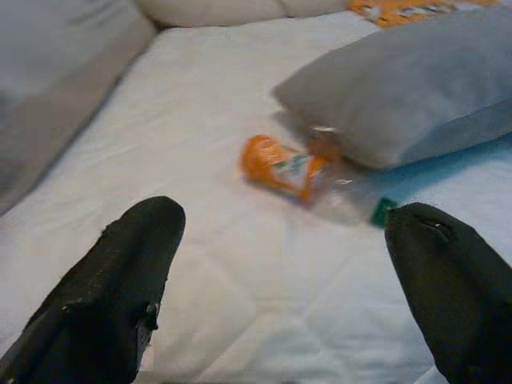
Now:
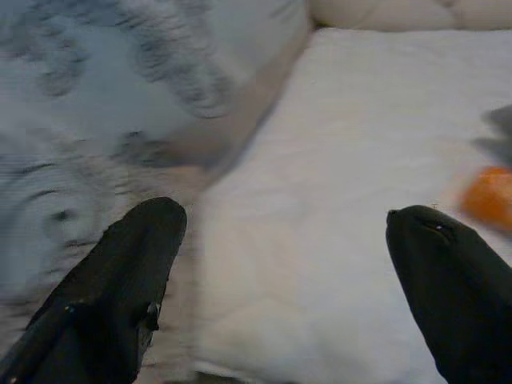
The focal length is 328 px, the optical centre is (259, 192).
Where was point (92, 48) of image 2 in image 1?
out of view
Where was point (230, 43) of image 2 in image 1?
out of view
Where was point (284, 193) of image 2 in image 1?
[91, 200]
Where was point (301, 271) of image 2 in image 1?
hidden
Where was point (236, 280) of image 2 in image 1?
[21, 302]
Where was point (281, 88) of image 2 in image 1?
[108, 94]
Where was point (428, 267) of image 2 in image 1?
on the gripper
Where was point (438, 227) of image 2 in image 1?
on the gripper
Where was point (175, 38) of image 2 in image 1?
out of view
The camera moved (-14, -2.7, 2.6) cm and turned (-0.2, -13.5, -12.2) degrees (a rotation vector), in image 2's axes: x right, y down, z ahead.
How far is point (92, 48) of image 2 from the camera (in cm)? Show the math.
Match in image 1: out of view, so can't triangulate
Depth ≈ 25.6 cm
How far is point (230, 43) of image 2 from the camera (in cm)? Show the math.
Match in image 1: out of view, so can't triangulate
Depth ≈ 43.7 cm
